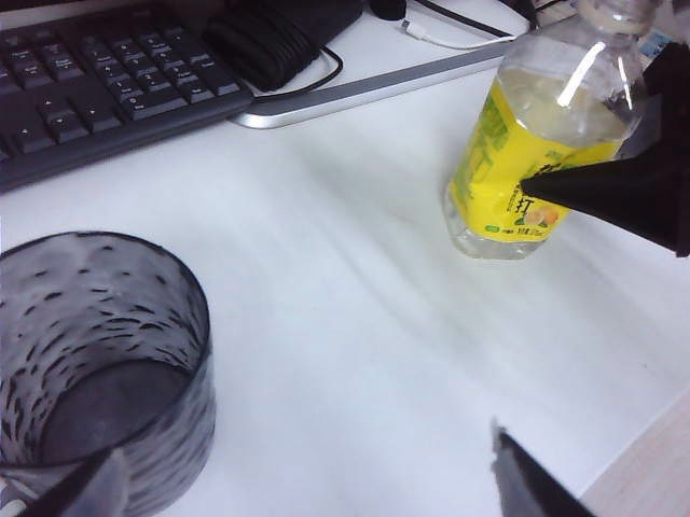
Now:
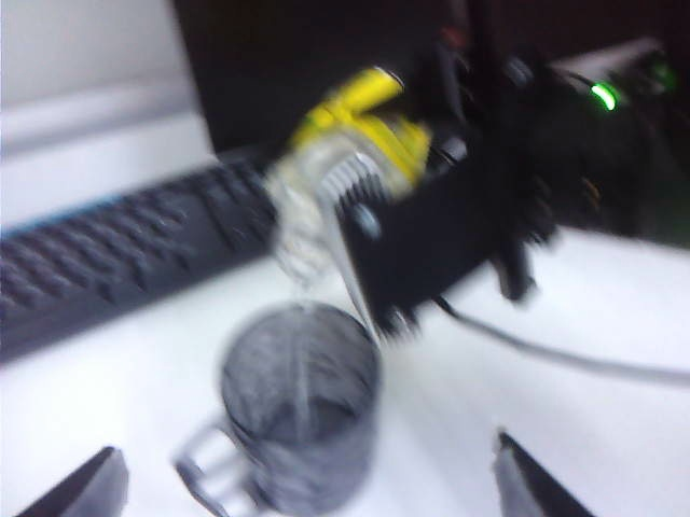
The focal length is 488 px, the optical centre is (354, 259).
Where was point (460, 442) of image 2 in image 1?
[330, 403]
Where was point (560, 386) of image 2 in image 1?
[445, 326]
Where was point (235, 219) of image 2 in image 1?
[20, 108]
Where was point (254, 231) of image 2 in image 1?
[49, 126]
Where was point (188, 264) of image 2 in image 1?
out of view
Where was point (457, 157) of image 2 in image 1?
out of view
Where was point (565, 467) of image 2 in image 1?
[449, 423]
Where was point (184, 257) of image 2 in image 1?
out of view
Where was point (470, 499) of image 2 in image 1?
[340, 474]
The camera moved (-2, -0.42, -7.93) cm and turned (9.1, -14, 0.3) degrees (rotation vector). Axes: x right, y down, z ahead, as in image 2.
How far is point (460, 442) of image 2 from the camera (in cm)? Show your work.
Match in image 1: (330, 403)
Lens distortion: small
Corrected for the turn = (330, 403) rotated by (-9.1, 14, -0.3) degrees = (454, 496)
Parallax in y = 496 - 442 = 54 px
Pixels from centre = 496 - 259 = 237 px
Depth = (focal length * move down - pixels from centre * move ahead) / parallax = (488 * (-0.42) - 237 * (-7.93)) / 54 = (-204.96 - (-1879.41)) / 54 = 1674.45 / 54 = 31.0 cm
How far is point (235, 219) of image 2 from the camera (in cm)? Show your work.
Match in image 1: (20, 108)
Lens distortion: small
Corrected for the turn = (20, 108) rotated by (-9.1, 14, -0.3) degrees = (180, 204)
Parallax in x = 180 - 235 = -55 px
Pixels from centre = 180 - 354 = -174 px
Depth = (focal length * move right - pixels from centre * move ahead) / parallax = (488 * (-2) - (-174) * (-7.93)) / (-55) = (-976 - 1379.82) / (-55) = -2355.82 / (-55) = 42.8 cm
